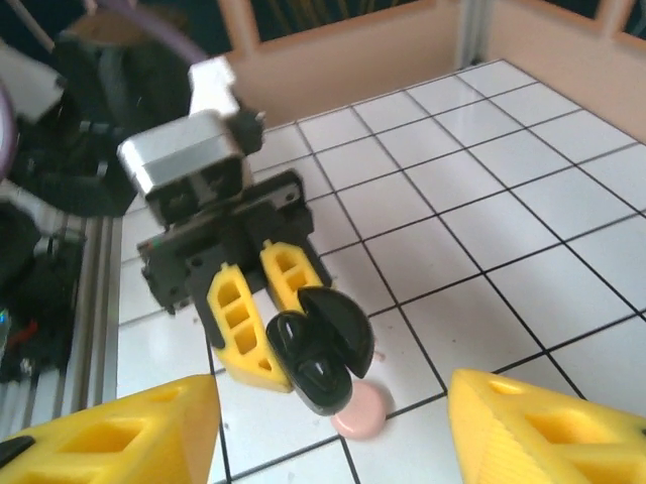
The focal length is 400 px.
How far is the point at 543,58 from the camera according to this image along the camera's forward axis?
2.084ft

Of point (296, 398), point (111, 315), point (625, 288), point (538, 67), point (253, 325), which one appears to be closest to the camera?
point (253, 325)

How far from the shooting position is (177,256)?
0.202 metres

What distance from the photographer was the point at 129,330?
446 mm

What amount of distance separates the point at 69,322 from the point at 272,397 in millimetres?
267

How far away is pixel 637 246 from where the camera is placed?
0.420m

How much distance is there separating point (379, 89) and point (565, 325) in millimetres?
540

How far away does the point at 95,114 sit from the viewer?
22.6 cm

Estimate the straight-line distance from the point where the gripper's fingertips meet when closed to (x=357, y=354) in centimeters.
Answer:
6.3

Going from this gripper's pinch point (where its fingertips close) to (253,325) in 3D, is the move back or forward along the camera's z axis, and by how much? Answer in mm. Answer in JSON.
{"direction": "forward", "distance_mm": 92}

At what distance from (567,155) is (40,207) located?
78.3 centimetres

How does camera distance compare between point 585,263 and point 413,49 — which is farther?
point 413,49

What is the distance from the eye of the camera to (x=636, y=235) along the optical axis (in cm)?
43.0

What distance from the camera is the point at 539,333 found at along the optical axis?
37.4 centimetres

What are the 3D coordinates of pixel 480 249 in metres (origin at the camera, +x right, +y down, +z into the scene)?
(0.179, 0.004, 0.449)

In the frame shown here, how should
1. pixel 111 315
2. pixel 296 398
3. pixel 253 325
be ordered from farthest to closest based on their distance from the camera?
pixel 111 315
pixel 296 398
pixel 253 325

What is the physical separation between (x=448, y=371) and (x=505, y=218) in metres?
0.212

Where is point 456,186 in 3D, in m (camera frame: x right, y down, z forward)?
(0.176, -0.079, 0.522)

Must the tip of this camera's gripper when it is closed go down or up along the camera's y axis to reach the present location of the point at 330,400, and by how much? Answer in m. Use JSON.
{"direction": "down", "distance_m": 0.027}

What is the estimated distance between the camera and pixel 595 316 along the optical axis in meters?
0.377

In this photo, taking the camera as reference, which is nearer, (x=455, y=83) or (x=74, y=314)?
(x=74, y=314)

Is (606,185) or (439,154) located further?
(439,154)

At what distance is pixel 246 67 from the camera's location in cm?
67.3

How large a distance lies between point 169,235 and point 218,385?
0.234m

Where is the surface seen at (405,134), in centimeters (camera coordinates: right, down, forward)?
(12.7, -17.2, 61.4)

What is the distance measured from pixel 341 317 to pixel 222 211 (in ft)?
0.302

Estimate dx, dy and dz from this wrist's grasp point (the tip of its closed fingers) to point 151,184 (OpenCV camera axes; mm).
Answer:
(-64, -57, 51)
